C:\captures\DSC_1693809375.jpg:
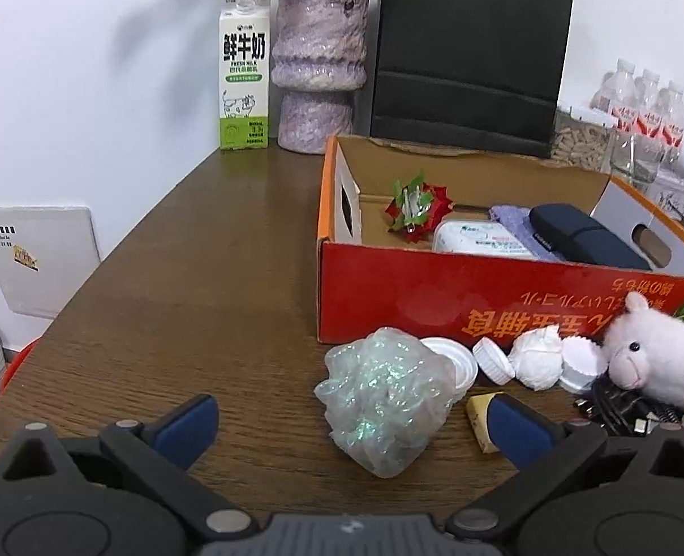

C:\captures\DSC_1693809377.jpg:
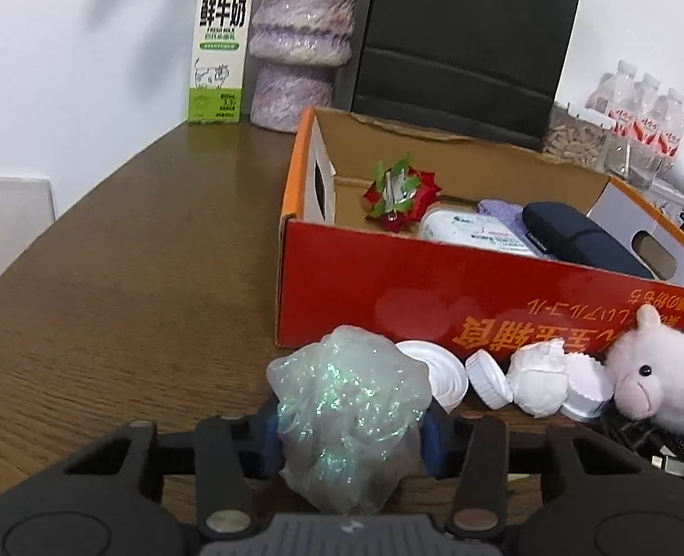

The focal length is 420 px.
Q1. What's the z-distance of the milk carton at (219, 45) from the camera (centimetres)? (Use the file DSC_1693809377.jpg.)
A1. Roughly 48 cm.

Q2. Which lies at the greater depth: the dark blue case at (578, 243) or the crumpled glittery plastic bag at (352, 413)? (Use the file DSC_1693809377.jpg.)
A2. the dark blue case

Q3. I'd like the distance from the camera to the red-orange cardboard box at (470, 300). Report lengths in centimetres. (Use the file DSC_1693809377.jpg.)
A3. That's 19 cm.

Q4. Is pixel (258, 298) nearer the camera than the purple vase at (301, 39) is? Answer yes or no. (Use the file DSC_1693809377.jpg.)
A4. Yes.

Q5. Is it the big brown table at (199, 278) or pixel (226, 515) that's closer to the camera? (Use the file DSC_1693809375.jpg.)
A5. Pixel (226, 515) is in front.

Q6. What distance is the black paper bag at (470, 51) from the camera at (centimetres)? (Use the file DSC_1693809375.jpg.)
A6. I'd say 49 cm.

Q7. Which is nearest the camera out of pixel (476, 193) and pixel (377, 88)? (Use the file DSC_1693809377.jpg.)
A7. It looks like pixel (476, 193) is nearer.

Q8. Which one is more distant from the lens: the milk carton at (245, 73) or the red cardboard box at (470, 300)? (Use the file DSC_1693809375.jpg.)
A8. The milk carton sits farther back.

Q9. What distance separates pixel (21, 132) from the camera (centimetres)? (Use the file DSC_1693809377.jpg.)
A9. Its depth is about 63 cm.

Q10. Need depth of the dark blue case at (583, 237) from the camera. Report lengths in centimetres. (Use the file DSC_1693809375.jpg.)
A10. 34 cm from the camera.

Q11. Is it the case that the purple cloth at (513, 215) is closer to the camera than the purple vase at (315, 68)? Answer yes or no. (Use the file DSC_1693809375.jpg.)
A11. Yes.

